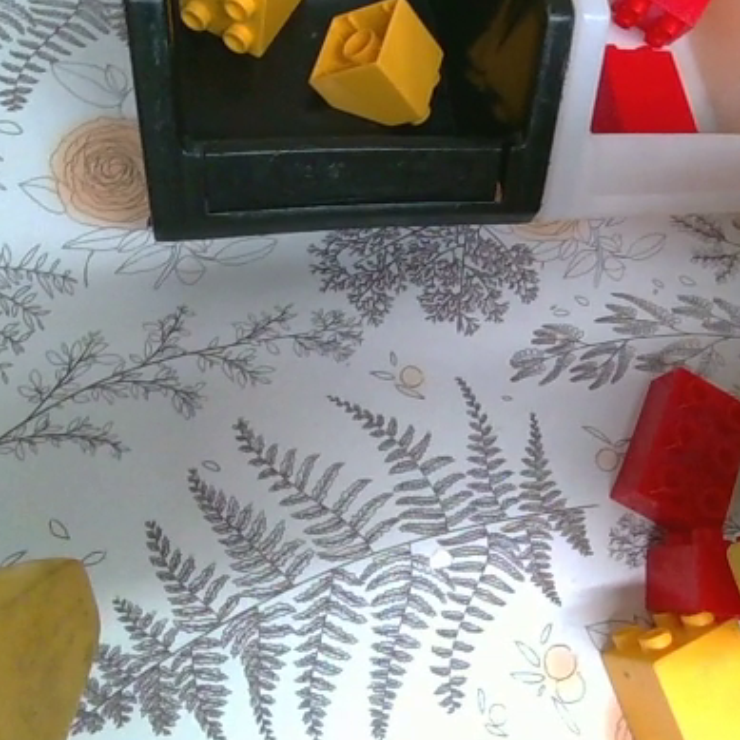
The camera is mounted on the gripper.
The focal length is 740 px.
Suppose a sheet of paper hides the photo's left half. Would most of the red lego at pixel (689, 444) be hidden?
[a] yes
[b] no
b
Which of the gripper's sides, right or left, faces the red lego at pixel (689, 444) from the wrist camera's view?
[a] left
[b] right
b
